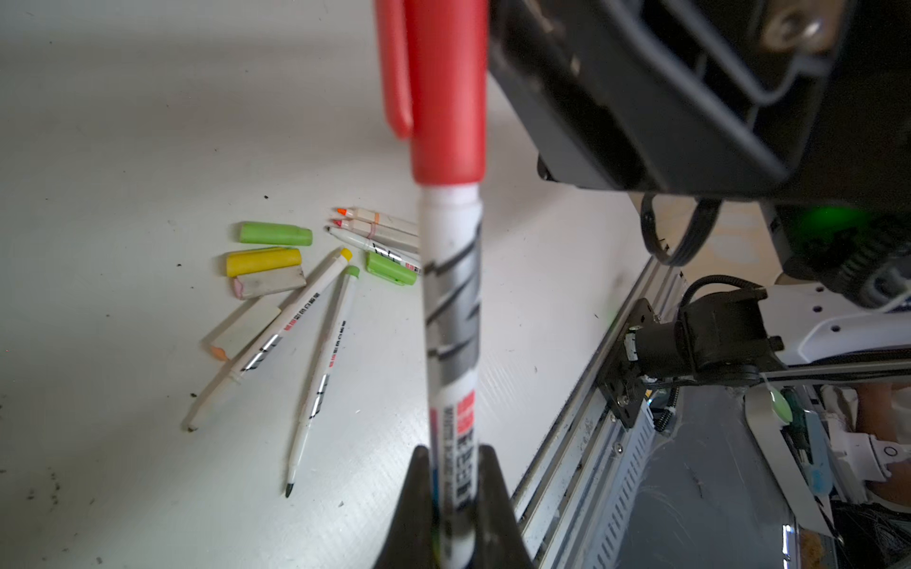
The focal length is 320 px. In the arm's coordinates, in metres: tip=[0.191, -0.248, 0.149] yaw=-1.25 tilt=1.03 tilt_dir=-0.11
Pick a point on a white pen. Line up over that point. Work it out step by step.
White pen: pixel (327, 354)
Going straight down, the gripper lands at: (323, 454)
Offset right in the image ≈ -0.009 m
Offset up in the image ≈ 0.053 m
Image right, in the arm's axes = (cos(yaw), sin(yaw)) = (cos(-1.25), sin(-1.25)) = (0.315, -0.949)
Image up, in the arm's axes = (-sin(yaw), cos(yaw)) = (0.949, 0.315)
Move = offset right × image right + offset up × image up = -0.009 × (0.315, -0.949) + 0.053 × (0.949, 0.315) = (0.047, 0.025) m
Target = tip + move = (0.191, -0.248) + (0.047, 0.025) = (0.238, -0.223) m
Length of the move = √(0.047² + 0.025²) = 0.053 m
Lined up already (within 0.02 m)? 0.053 ≥ 0.02, so no
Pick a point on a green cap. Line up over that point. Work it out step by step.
Green cap: pixel (273, 234)
Going straight down, the gripper lands at: (323, 454)
Offset right in the image ≈ -0.055 m
Offset up in the image ≈ 0.120 m
Image right, in the arm's axes = (cos(yaw), sin(yaw)) = (cos(-1.25), sin(-1.25)) = (0.315, -0.949)
Image up, in the arm's axes = (-sin(yaw), cos(yaw)) = (0.949, 0.315)
Move = offset right × image right + offset up × image up = -0.055 × (0.315, -0.949) + 0.120 × (0.949, 0.315) = (0.097, 0.090) m
Target = tip + move = (0.191, -0.248) + (0.097, 0.090) = (0.288, -0.158) m
Length of the move = √(0.097² + 0.090²) = 0.132 m
Lined up already (within 0.02 m)? 0.132 ≥ 0.02, so no
